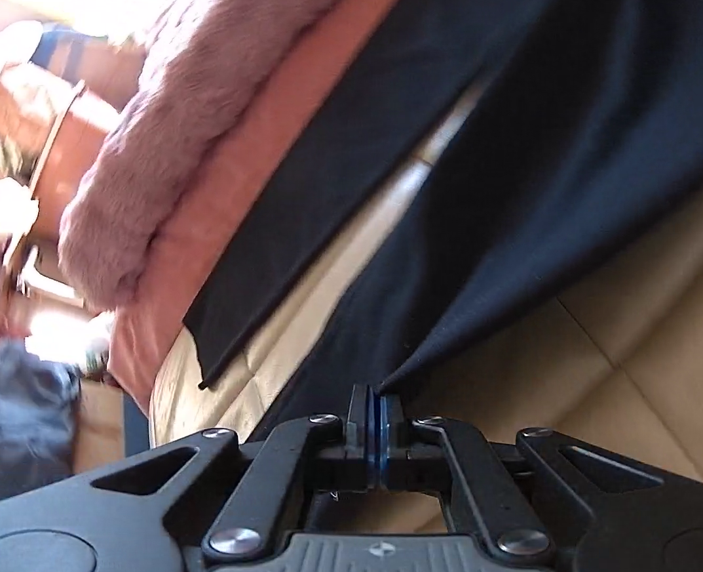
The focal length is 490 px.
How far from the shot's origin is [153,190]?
46.3 cm

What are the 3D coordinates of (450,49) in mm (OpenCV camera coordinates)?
(62, -152, 283)

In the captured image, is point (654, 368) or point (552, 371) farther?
point (552, 371)

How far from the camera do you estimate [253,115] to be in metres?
0.431

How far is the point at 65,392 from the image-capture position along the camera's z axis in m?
1.135

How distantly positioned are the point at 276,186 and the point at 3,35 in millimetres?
1856

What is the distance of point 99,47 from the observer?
1750mm

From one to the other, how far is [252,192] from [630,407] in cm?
36.9

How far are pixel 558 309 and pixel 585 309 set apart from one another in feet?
0.039

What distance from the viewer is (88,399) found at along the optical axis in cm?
121.6

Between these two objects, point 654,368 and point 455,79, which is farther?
point 455,79

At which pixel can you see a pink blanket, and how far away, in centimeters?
(222,61), 40.8 centimeters

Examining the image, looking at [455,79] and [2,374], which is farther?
[2,374]

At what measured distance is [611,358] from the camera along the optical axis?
0.514 ft

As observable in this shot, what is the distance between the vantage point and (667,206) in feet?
0.474

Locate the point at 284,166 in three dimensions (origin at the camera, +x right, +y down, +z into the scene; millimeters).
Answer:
(-59, -103, 414)

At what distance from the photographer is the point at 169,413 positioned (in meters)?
0.452

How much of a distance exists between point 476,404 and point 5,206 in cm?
154.5
